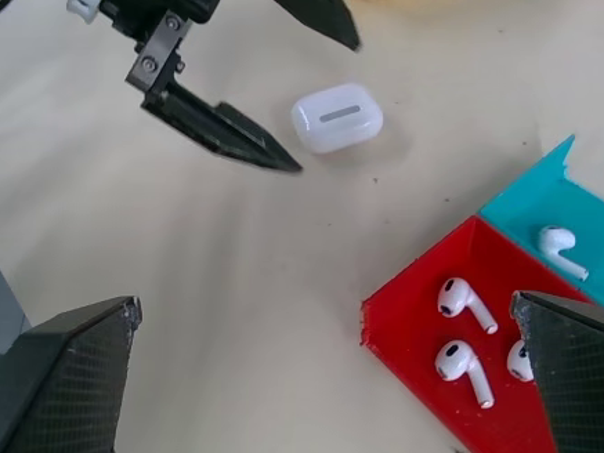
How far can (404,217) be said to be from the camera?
1.013ft

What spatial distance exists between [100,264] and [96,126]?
0.379 feet

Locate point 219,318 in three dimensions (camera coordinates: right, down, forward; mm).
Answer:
(-44, 49, 289)

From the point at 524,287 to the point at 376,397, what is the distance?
3.45 inches

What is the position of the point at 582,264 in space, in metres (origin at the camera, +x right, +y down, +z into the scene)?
(0.142, 0.019, 0.273)

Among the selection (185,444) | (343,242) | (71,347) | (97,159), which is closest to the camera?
(71,347)

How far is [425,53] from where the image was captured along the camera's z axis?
388mm

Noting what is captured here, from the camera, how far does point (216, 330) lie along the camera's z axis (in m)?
0.286

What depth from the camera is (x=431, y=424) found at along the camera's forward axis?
0.241 metres

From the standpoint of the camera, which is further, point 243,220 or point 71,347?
point 243,220

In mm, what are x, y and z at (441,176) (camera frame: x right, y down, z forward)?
(82, -29, 322)

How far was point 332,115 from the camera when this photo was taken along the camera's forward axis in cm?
34.4

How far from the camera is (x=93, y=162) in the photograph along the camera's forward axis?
0.364 m

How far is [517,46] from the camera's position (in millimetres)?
382

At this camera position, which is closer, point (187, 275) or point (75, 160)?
point (187, 275)

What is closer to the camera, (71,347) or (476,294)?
(71,347)

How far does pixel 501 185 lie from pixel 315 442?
0.580ft

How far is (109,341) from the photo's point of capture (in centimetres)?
8.7

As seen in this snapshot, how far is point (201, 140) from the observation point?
28.2 cm

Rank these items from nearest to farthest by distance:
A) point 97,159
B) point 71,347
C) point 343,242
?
point 71,347, point 343,242, point 97,159

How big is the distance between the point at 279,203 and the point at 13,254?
0.165 meters

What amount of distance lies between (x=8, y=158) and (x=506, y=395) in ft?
1.134
